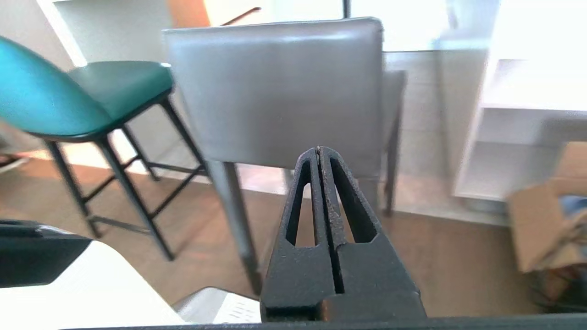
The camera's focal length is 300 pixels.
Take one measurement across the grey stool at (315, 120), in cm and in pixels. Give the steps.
True span ≈ 48.4 cm
Edge pixels: (208, 162), (402, 87)
Span in pixels = √((402 − 208)² + (162 − 87)²) = 208 px
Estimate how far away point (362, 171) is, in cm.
51.2
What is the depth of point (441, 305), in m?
0.849
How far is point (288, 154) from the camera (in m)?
0.544
